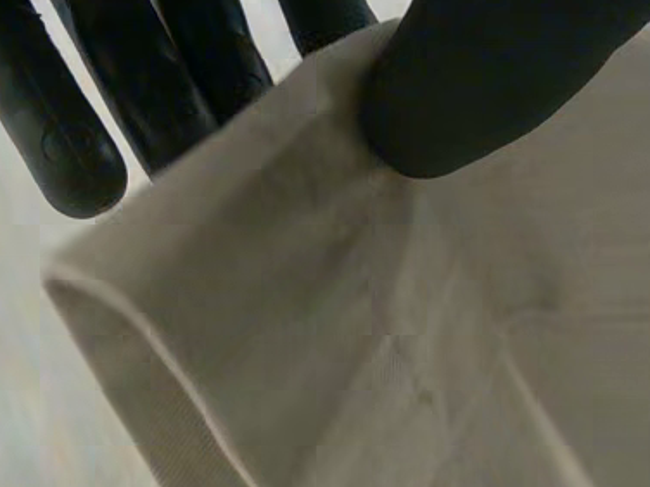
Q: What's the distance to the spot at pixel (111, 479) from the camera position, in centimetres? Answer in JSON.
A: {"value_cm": 68.3}
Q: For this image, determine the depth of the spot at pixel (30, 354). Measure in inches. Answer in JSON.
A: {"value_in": 27.5}
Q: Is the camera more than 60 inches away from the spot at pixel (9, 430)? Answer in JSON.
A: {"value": false}
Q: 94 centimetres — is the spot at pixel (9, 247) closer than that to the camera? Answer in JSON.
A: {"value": true}
